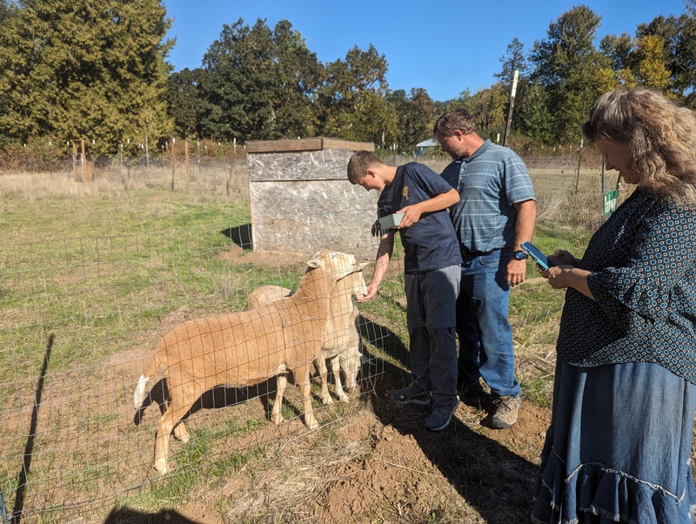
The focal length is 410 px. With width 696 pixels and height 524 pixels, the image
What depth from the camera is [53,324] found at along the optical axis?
543 centimetres

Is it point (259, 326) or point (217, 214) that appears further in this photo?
point (217, 214)

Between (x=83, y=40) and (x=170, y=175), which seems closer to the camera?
(x=170, y=175)

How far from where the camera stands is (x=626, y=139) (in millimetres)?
1828

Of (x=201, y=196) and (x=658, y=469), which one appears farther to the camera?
(x=201, y=196)

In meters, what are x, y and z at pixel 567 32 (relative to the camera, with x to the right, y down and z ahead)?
(24.93, -26.02, 46.28)

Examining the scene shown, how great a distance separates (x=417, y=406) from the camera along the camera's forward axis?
3818mm

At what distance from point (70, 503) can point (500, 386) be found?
3368 mm

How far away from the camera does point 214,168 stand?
942 inches

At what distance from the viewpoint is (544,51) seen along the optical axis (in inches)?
1871

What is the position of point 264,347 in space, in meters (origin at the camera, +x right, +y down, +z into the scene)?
(-0.69, 0.71, 3.39)

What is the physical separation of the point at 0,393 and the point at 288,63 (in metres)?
45.9

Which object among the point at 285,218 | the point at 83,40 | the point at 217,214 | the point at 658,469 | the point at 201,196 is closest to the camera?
the point at 658,469

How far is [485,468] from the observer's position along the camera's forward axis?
3.04 meters

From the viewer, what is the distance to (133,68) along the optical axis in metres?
30.9

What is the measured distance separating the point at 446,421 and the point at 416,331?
781 mm

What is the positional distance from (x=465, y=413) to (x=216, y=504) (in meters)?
2.21

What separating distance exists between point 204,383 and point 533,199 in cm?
293

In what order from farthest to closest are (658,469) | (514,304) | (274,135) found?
(274,135) → (514,304) → (658,469)

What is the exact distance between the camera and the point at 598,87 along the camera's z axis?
31.5 m

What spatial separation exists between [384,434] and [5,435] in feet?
10.4

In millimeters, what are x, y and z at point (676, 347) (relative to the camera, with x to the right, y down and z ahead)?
(1426, 372, 1771)

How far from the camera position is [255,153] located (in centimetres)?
919
